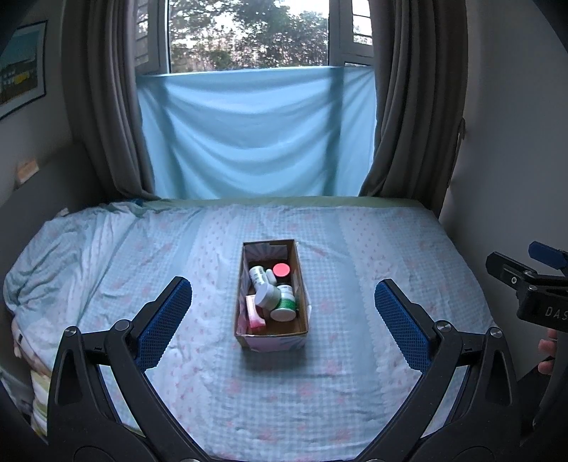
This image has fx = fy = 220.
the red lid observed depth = 71.3 cm
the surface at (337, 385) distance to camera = 44.3 cm
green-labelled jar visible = yes
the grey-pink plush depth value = no grey-pink plush in this image
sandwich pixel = not visible
